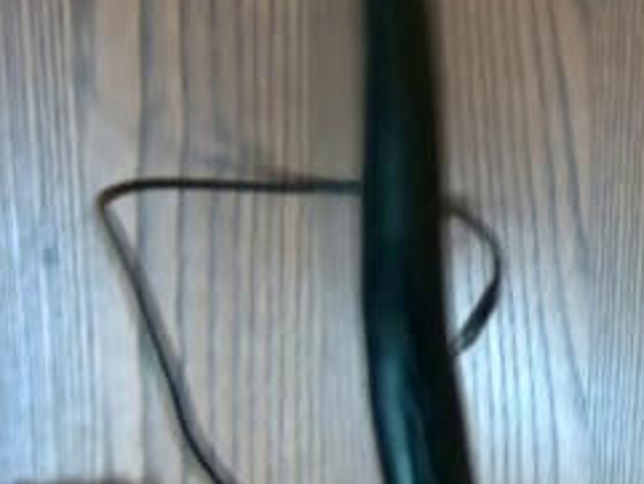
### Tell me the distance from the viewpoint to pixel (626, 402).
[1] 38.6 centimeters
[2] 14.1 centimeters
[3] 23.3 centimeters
1

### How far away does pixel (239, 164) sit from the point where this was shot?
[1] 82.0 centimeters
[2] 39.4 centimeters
2

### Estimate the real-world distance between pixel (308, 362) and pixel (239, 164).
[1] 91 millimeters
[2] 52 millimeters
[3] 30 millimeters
1

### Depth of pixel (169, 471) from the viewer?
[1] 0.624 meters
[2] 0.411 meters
2

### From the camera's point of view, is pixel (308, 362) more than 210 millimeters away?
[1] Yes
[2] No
1

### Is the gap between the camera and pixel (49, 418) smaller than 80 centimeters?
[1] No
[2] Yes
2

